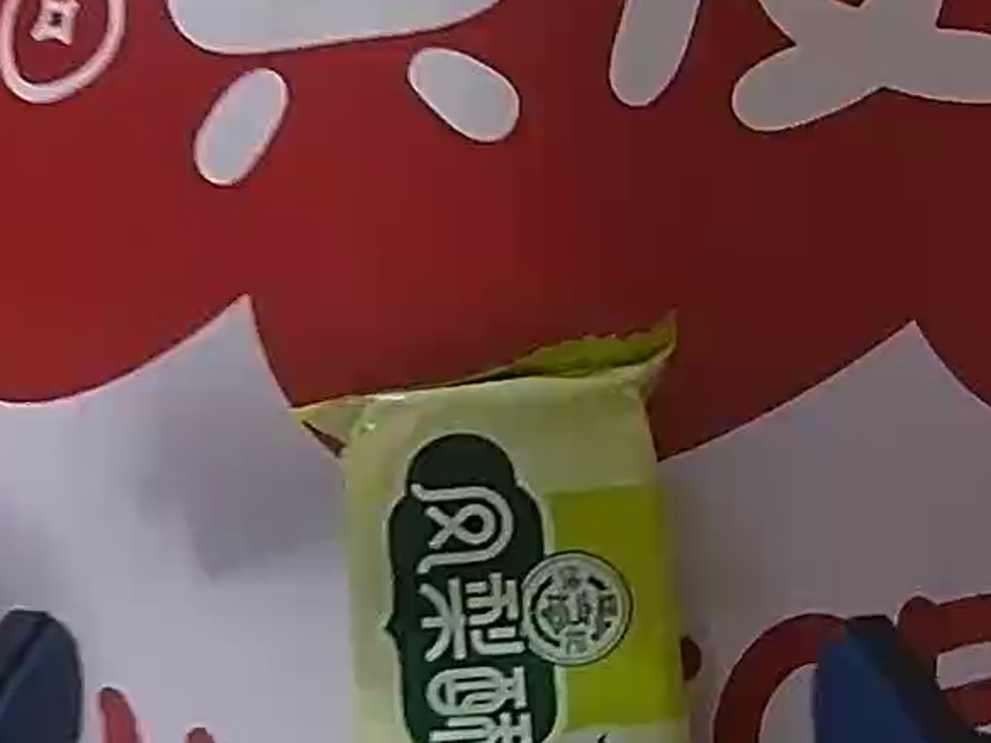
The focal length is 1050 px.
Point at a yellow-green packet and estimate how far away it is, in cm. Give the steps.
Position in the image: (518, 626)
Opposite edges: (353, 614), (674, 591)
Apparent span = √((674 - 353)² + (614 - 591)²) = 322 px
Physical span ≈ 3.9 cm
Depth = focal length · physical span / apparent span = 1050 · 3.9 / 322 = 12.7 cm
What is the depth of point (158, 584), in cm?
14.6
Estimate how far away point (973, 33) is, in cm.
13.8
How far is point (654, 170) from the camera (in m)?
0.143
